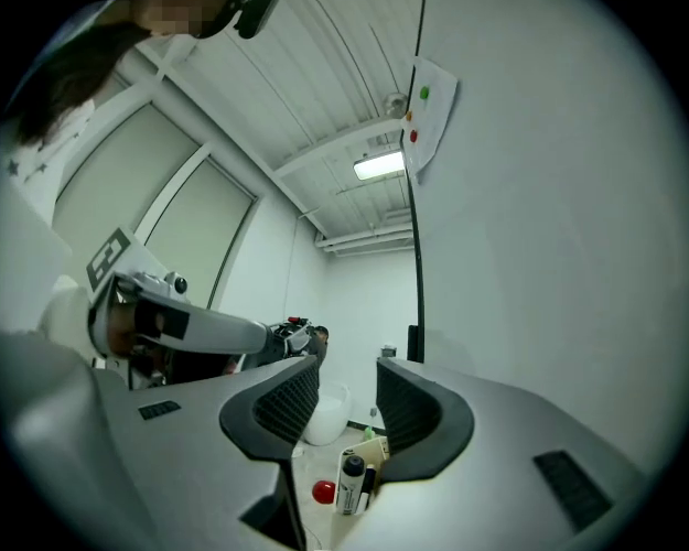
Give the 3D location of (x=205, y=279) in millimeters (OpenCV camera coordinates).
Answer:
(-1386, 42, 1387)

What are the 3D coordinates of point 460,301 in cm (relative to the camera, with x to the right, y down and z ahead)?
(11.5, 2.6, 14.5)

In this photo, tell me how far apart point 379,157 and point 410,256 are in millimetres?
1644

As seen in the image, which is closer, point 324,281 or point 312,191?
point 312,191

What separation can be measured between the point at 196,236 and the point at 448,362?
2.004 m

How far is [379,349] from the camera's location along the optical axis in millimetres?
2189

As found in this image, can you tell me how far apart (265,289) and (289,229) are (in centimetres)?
94.5

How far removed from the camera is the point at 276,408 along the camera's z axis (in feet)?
0.206

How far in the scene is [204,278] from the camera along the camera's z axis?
137.6cm

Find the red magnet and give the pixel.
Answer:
[324, 492]

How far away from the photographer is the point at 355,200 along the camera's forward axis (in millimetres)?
2316

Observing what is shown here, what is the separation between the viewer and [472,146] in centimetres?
11.7

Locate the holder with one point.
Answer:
(374, 449)

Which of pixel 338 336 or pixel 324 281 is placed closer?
pixel 338 336

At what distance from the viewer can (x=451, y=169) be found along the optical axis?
164 millimetres

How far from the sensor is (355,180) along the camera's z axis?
198.1 cm

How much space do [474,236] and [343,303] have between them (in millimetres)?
2645

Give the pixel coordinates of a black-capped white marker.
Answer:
(351, 482)

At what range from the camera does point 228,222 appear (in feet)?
5.370
